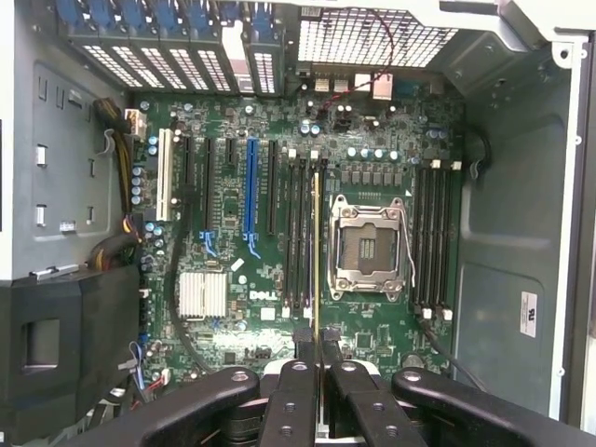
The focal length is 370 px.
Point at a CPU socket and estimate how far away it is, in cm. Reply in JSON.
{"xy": [367, 260], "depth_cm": 35.9}
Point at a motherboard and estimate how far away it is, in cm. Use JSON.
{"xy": [326, 211], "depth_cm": 35.9}
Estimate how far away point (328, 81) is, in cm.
34.2
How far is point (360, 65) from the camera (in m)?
0.318
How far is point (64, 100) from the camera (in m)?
0.254
